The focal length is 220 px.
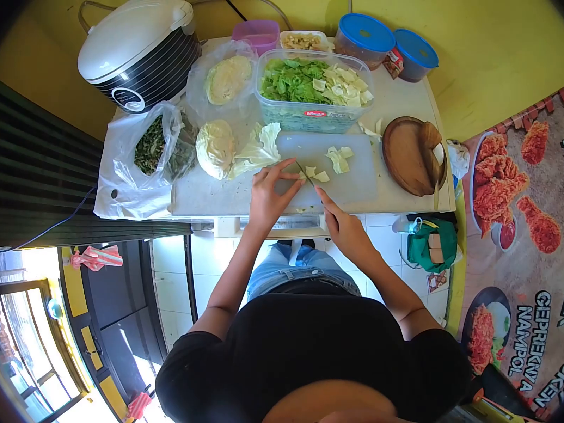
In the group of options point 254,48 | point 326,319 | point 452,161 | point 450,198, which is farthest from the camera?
point 452,161

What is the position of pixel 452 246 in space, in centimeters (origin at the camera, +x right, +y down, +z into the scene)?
(109.5, 23.2, 106.4)

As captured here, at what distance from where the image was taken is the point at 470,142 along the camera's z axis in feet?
3.454

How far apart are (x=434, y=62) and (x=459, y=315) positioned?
1.727 metres

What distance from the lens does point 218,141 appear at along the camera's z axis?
0.371m

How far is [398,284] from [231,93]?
520 mm

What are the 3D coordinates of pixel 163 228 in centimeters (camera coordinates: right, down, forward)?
(-59.3, 8.8, 97.0)

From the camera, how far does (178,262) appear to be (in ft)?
4.243

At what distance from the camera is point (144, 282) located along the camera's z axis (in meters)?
1.145

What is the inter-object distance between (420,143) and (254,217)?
0.417m

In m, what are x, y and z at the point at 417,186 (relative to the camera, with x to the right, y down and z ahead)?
(0.308, -0.057, 0.422)

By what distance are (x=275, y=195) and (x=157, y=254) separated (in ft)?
4.287

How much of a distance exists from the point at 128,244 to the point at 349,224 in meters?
1.482

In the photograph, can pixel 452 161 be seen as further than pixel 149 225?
Yes

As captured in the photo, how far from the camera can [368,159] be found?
17.07 inches

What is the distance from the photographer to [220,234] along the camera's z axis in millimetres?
441

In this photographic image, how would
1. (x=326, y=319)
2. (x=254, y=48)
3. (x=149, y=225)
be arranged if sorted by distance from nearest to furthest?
(x=326, y=319)
(x=254, y=48)
(x=149, y=225)

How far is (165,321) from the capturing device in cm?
125.0

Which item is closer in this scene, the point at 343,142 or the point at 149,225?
the point at 343,142

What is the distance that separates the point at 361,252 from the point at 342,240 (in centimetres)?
4.0

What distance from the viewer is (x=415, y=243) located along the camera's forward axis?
48.47 inches

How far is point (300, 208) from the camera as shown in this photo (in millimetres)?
428

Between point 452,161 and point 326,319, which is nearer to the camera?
point 326,319
